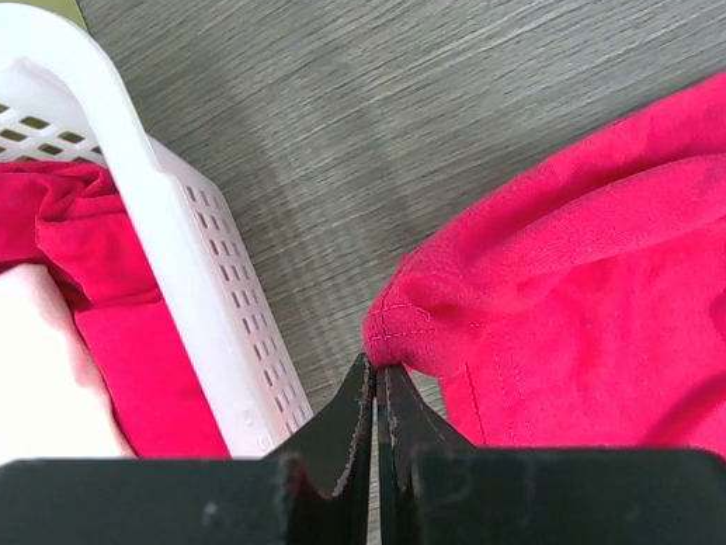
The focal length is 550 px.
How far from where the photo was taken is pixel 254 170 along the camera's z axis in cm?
25.1

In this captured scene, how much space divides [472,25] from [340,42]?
0.180 ft

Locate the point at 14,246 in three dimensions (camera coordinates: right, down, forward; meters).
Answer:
(-0.133, -0.010, 0.218)

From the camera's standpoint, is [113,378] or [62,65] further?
[113,378]

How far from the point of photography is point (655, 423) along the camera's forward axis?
20.7 cm

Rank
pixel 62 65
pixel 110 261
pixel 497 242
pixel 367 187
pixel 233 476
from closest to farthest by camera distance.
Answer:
pixel 233 476
pixel 62 65
pixel 497 242
pixel 110 261
pixel 367 187

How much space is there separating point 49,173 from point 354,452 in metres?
0.18

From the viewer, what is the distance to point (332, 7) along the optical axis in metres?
0.23

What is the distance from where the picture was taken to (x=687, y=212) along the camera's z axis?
7.10 inches

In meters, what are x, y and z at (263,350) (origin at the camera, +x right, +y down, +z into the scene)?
(-0.038, 0.030, 0.212)

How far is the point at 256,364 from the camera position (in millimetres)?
148

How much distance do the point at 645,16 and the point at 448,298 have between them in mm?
132

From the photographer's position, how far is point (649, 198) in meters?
0.18

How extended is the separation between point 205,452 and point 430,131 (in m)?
0.16

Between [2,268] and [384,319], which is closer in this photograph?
[384,319]

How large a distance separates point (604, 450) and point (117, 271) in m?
0.21

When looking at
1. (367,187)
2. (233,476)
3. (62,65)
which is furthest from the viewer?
(367,187)

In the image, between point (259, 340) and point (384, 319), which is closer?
point (384, 319)

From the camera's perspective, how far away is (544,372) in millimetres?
217

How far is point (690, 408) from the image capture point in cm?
20.2

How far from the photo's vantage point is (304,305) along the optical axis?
0.822ft

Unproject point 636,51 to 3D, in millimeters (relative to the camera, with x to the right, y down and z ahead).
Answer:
(102, -82, 203)

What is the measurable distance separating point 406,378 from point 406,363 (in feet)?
0.09
